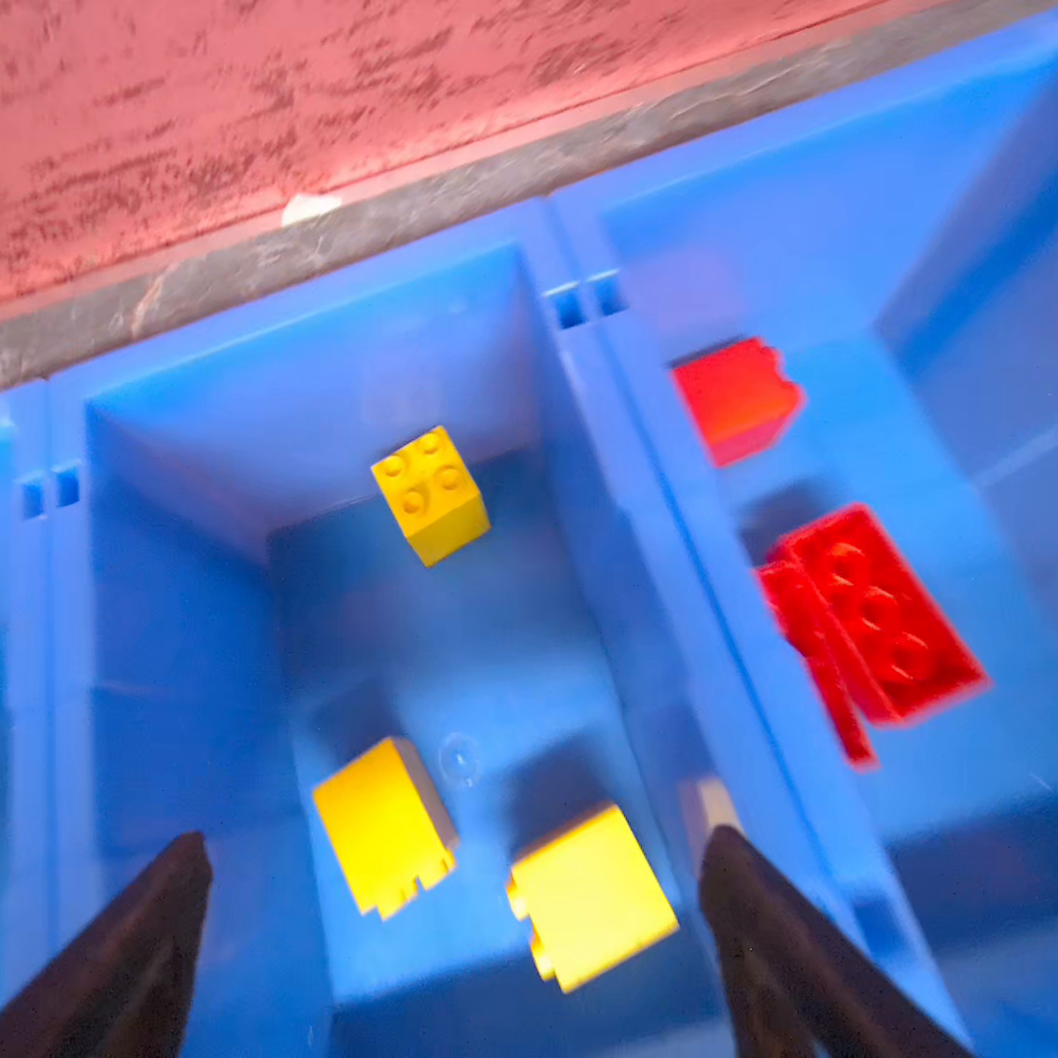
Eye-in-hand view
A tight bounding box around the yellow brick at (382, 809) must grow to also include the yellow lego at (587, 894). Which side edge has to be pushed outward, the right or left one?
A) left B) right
B)
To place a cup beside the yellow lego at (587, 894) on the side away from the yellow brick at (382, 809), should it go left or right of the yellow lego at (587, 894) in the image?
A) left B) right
B)
